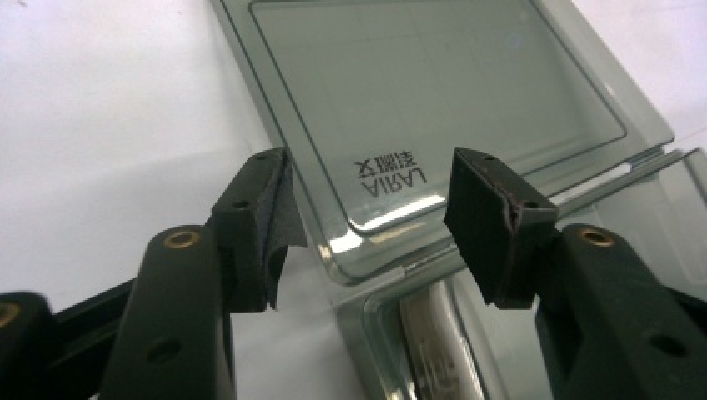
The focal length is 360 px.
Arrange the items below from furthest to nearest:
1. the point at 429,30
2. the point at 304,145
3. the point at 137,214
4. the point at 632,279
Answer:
the point at 429,30 > the point at 304,145 > the point at 137,214 > the point at 632,279

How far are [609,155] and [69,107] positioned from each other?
0.863 ft

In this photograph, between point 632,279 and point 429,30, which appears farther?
point 429,30

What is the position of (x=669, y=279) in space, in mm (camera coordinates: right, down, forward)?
(141, 35, 160)

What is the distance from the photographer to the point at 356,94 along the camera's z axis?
157mm

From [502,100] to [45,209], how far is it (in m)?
0.198

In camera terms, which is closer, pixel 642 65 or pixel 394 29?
pixel 394 29

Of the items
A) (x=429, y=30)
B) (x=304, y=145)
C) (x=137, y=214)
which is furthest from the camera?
(x=429, y=30)

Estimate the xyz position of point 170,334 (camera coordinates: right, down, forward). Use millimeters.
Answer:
(-26, 19, 51)

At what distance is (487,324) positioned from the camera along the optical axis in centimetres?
14.2

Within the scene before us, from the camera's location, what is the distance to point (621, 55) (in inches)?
10.12

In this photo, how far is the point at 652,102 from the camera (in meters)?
0.257

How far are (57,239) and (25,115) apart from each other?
0.131 ft

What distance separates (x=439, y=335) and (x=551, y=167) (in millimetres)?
133

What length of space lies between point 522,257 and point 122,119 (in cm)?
12.7

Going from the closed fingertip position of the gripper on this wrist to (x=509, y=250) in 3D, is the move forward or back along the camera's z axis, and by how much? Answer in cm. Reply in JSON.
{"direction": "back", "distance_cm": 2.9}

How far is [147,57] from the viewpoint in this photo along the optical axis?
0.420ft

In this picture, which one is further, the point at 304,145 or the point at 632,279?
the point at 304,145

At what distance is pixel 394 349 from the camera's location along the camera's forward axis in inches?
3.71

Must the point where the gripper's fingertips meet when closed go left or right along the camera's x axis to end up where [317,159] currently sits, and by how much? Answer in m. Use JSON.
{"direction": "left", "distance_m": 0.019}

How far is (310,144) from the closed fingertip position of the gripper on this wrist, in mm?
43

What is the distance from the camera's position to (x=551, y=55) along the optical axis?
222mm

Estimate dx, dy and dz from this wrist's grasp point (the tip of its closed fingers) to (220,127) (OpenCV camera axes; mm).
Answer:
(-53, -22, 24)

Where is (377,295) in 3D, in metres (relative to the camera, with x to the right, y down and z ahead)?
(0.006, 0.025, 0.097)

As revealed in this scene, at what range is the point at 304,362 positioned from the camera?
0.122 meters

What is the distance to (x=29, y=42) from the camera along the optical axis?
115 mm

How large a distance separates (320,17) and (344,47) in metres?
0.017
